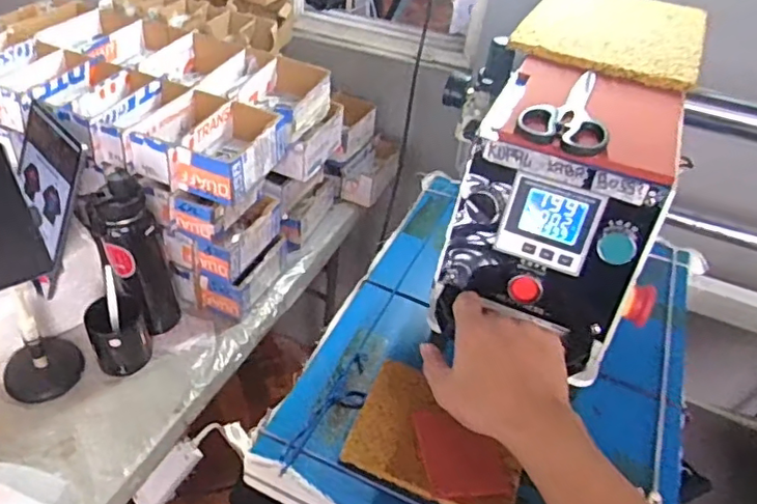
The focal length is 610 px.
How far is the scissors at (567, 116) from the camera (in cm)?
52.4
